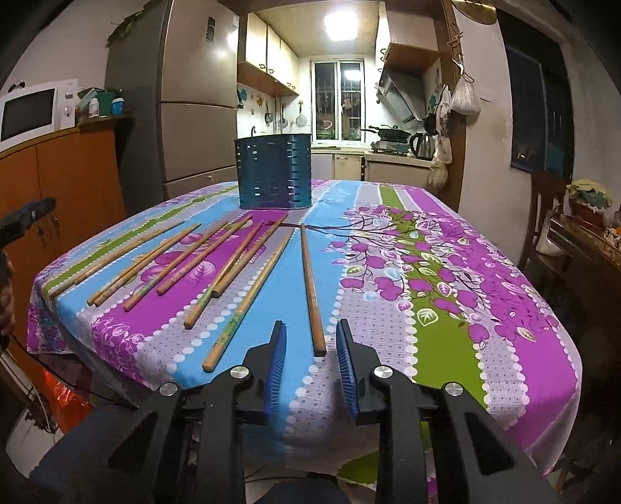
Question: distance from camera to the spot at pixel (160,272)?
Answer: approx. 21.9cm

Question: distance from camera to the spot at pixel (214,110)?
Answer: approx. 93.7cm

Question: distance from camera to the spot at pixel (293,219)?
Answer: approx. 37.0cm

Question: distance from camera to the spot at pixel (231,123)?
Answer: approx. 110.7cm

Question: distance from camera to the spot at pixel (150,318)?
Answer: approx. 15.8cm

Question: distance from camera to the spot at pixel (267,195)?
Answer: approx. 42.7cm

